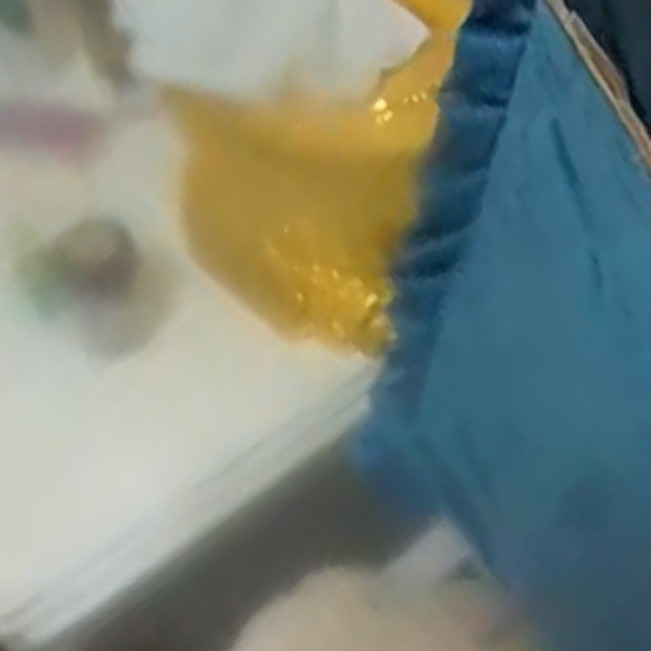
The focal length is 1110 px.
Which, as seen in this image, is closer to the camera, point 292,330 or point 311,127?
point 311,127

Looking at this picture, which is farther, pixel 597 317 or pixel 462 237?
pixel 462 237

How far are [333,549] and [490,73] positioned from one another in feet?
0.99

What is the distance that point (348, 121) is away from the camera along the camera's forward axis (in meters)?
0.61

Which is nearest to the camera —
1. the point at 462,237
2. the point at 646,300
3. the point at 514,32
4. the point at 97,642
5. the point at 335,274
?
the point at 646,300

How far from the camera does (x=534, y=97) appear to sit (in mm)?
409

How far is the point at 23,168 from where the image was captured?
70.7 centimetres

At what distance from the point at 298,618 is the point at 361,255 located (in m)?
0.21

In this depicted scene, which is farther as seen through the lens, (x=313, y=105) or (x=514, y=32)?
(x=313, y=105)

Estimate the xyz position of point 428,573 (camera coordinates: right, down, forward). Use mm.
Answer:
(54, 129, 573)

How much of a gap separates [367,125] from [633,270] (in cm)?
28.8

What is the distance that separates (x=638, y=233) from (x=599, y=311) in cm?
3.5

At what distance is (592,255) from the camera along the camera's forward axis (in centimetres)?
36.9

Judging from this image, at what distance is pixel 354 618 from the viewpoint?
58.6cm

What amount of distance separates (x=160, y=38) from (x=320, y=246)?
15.1 cm

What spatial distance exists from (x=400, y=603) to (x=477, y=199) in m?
0.23

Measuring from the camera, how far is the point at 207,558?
0.61 meters

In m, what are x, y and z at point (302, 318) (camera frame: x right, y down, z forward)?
(-0.014, -0.004, 0.696)

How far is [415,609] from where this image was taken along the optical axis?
22.22 inches

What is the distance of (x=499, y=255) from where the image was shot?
1.483ft

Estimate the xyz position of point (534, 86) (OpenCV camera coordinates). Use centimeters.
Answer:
(7.8, -8.9, 40.6)

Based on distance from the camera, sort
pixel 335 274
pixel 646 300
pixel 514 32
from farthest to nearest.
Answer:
pixel 335 274 → pixel 514 32 → pixel 646 300

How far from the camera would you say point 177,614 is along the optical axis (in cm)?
60.8
